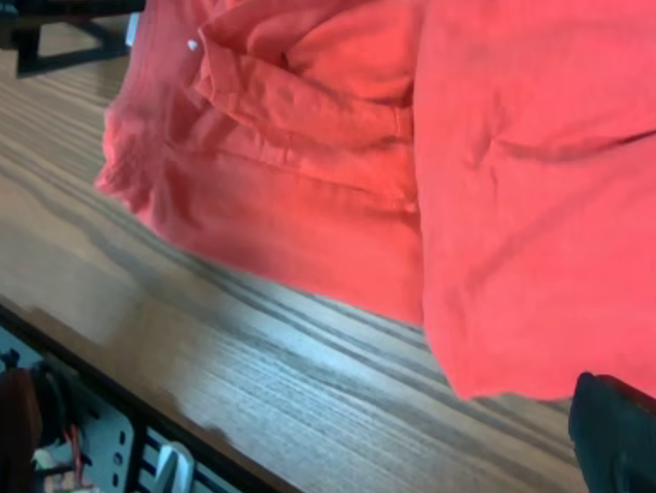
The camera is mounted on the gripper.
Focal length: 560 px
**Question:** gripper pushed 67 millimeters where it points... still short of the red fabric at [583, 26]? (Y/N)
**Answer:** Y

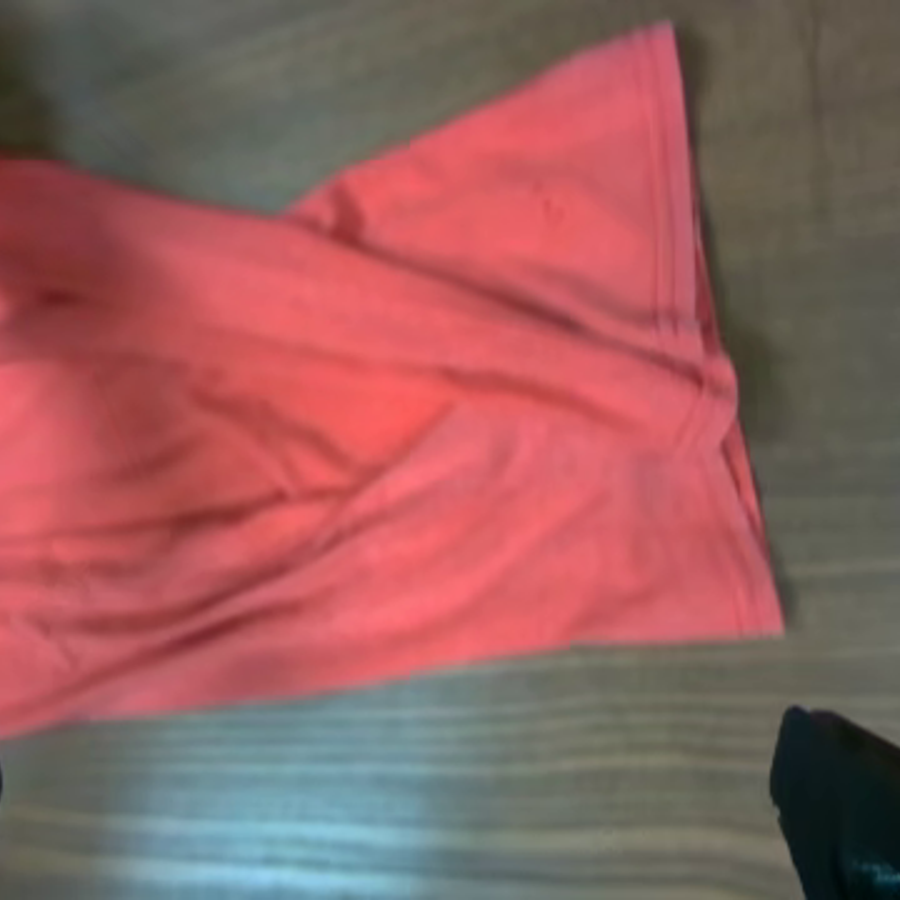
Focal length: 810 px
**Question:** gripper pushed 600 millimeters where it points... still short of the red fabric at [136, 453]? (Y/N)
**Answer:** N

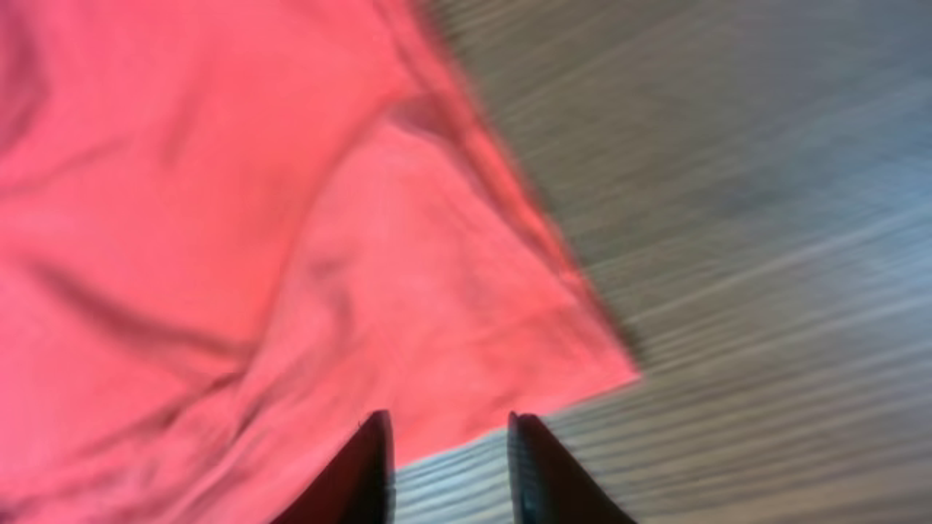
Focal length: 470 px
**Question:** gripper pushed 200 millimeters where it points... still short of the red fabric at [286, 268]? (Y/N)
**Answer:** N

